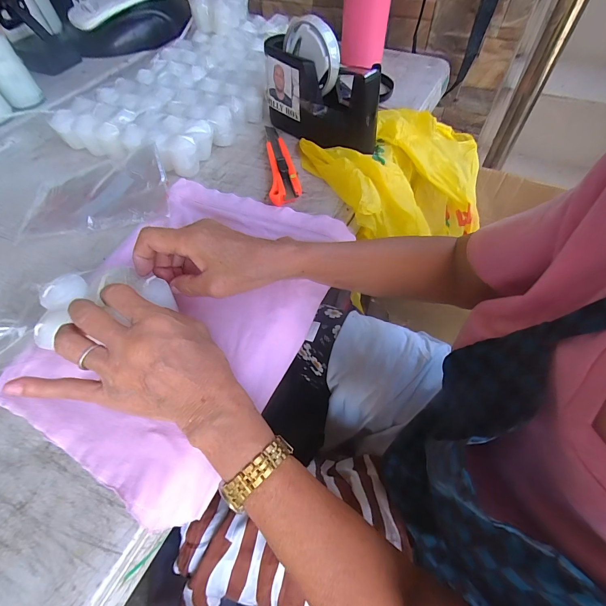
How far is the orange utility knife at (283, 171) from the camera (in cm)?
43.5
